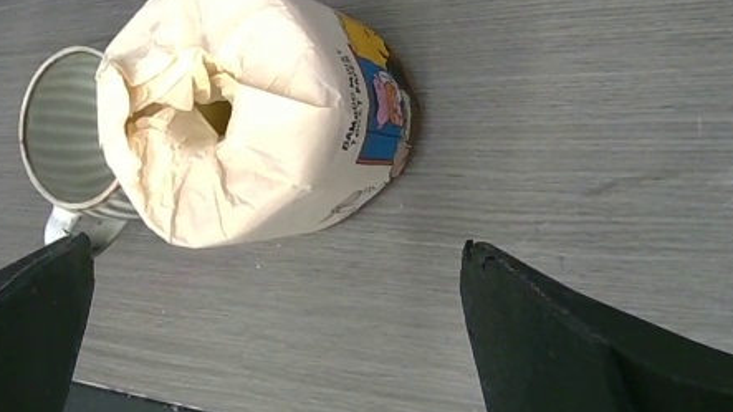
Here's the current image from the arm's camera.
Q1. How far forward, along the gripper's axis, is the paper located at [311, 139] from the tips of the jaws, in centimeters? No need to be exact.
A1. 8 centimeters

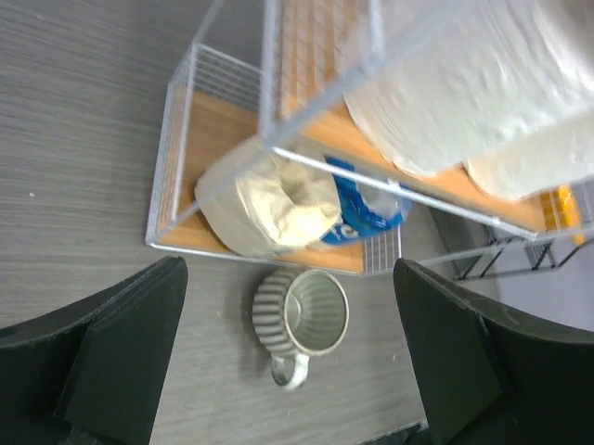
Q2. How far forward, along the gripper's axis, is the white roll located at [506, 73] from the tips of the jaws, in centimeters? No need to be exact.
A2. 6 centimeters

